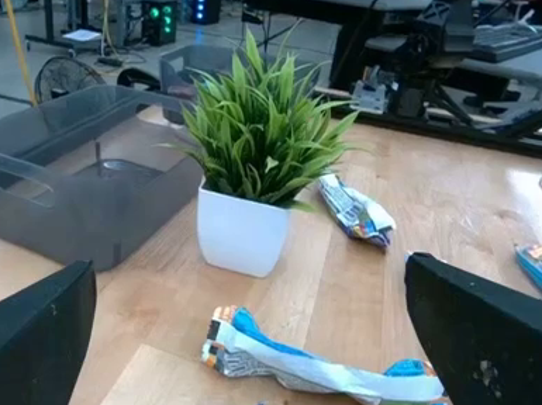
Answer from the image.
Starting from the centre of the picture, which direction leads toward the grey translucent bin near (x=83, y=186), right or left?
left
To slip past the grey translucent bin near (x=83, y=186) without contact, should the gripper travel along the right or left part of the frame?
right
